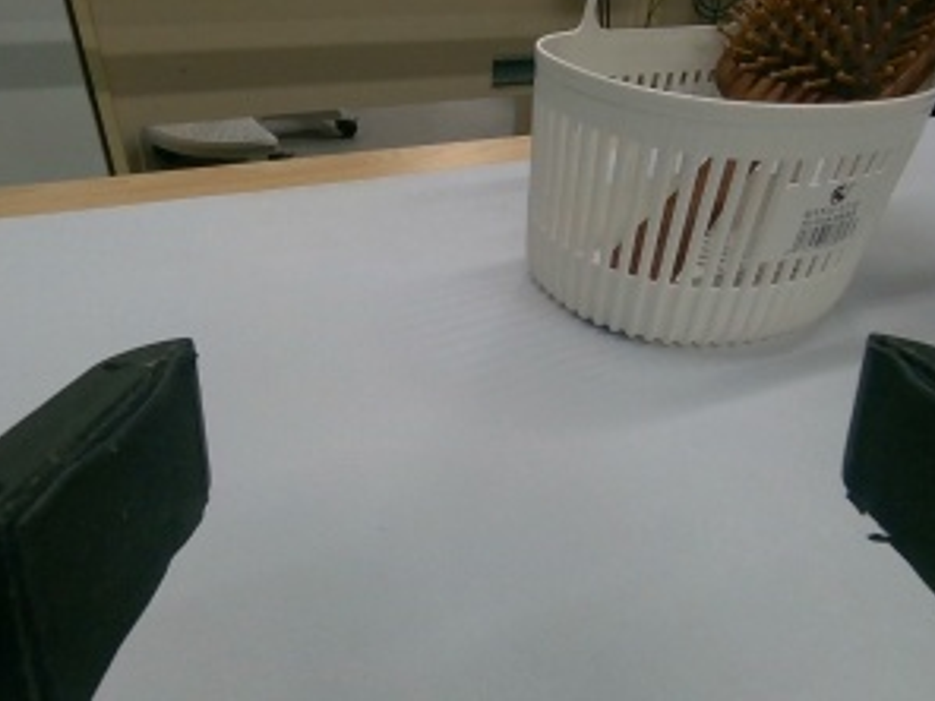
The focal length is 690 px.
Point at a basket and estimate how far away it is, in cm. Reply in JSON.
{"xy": [709, 200], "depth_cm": 23.7}
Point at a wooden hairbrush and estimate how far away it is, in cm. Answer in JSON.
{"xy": [857, 14], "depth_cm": 27.0}
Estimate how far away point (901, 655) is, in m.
0.17
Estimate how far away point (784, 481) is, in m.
0.22
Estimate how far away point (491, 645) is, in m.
0.17
